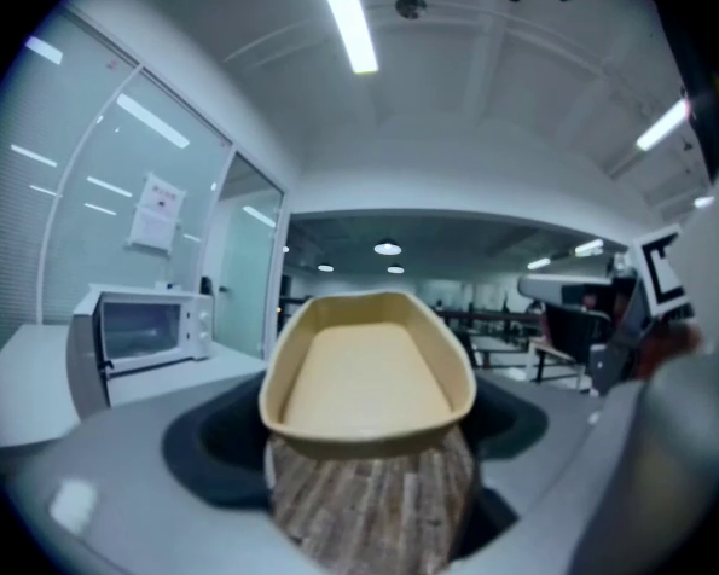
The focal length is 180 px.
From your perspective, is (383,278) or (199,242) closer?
(199,242)

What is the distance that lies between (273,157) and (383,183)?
1.347 metres

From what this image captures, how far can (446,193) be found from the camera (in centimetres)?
182.7

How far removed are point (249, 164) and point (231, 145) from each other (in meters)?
0.305

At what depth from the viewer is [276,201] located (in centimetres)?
205.5

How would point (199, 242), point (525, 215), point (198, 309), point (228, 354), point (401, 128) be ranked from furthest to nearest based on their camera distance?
point (401, 128)
point (525, 215)
point (199, 242)
point (228, 354)
point (198, 309)

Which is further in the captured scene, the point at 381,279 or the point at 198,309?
the point at 381,279

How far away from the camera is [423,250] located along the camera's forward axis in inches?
213.49

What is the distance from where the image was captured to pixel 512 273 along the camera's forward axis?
482.6 cm

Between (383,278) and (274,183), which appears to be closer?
(274,183)

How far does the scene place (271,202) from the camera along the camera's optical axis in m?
2.002

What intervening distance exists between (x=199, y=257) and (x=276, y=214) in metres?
1.170

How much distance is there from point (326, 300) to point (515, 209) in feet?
8.316

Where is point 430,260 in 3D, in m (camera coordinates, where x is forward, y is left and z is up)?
(5.384, -2.208, 0.844)

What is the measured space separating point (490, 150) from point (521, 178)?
546 millimetres

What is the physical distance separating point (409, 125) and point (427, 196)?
124.9 cm

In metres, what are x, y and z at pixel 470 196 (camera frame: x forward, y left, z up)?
(1.761, -1.271, 1.050)

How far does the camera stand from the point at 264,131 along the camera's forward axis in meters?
1.514

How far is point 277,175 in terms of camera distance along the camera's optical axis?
6.214ft

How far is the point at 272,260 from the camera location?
80.79 inches

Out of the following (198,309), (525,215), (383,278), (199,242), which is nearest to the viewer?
(198,309)

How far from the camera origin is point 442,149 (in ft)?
6.127

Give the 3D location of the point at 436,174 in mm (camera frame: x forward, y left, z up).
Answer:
(1865, -917, 1353)
